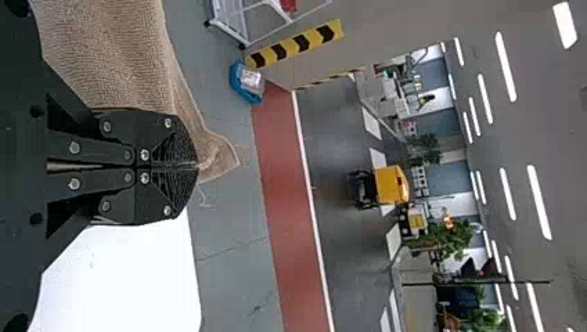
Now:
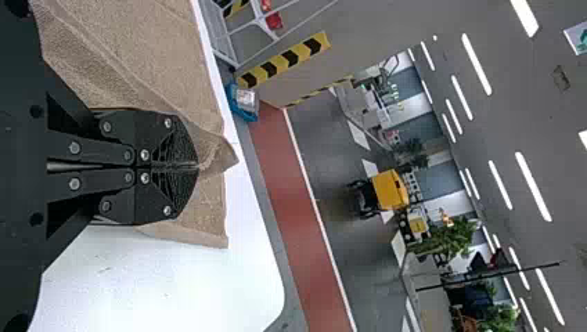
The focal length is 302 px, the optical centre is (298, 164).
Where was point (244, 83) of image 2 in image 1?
[252, 63]
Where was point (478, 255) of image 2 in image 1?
[470, 261]
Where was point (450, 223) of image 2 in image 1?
[450, 224]
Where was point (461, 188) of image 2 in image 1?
[469, 190]
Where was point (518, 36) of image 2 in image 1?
[553, 45]
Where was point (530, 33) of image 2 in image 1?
[567, 44]
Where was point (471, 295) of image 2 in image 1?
[460, 294]
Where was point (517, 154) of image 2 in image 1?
[529, 167]
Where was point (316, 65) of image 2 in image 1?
[327, 54]
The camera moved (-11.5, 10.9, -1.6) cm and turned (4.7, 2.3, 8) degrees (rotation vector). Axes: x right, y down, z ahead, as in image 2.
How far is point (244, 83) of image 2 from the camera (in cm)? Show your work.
Match in image 1: (252, 63)
Lens distortion: small
With the camera's turn undone = (252, 63) rotated by (-4.7, -2.3, -8) degrees = (229, 97)
Parallax in x = 229 - 244 = -15 px
Pixels from centre = 229 - 298 = -69 px
Depth = (focal length * move right - pixels from centre * move ahead) / parallax = (302 * (-11.5) - (-69) * (-1.6)) / (-15) = (-3473 - 110.4) / (-15) = -3583.4 / (-15) = 238.9 cm
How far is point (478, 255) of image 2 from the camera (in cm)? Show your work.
Match in image 1: (470, 261)
Lens distortion: small
With the camera's turn undone = (470, 261) rotated by (-4.7, -2.3, -8) degrees = (472, 262)
Parallax in y = 262 - 255 = 7 px, too small to triangulate
Depth by eye ≈ 555.9 cm
